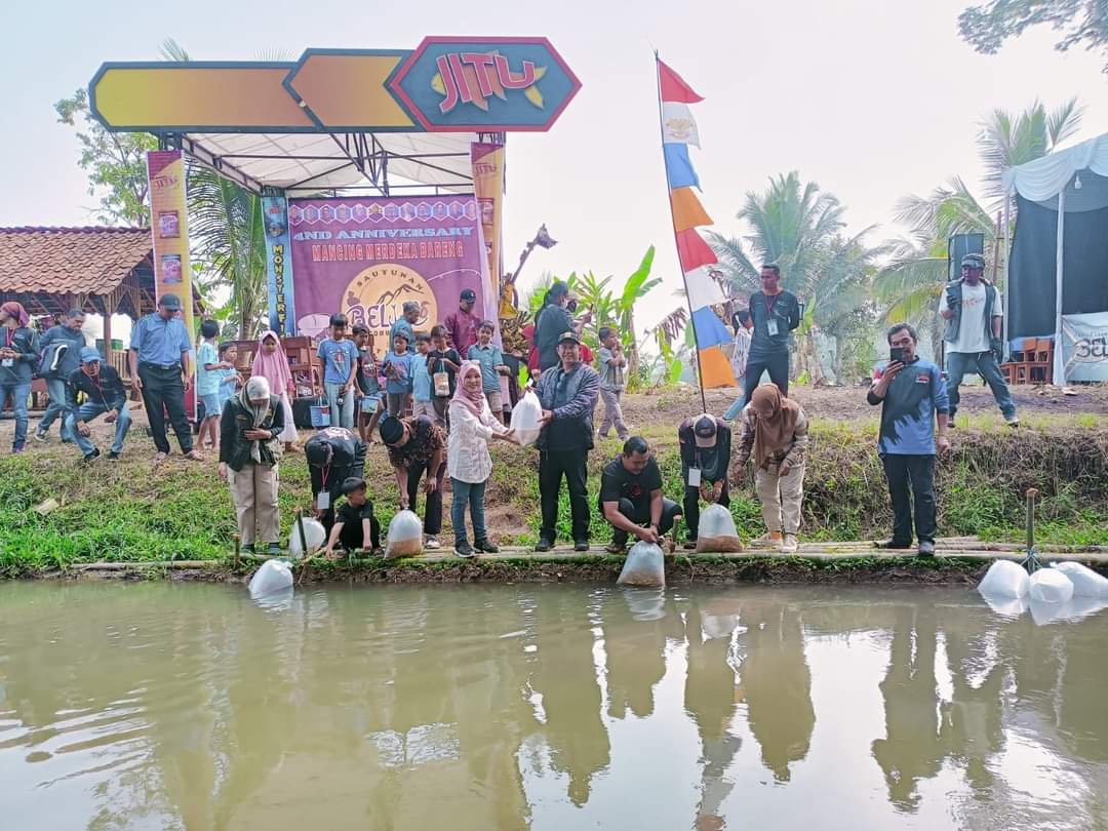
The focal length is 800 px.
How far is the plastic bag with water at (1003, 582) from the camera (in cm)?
541.8
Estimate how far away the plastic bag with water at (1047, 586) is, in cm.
522.3
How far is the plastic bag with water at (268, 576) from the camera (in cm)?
612.1
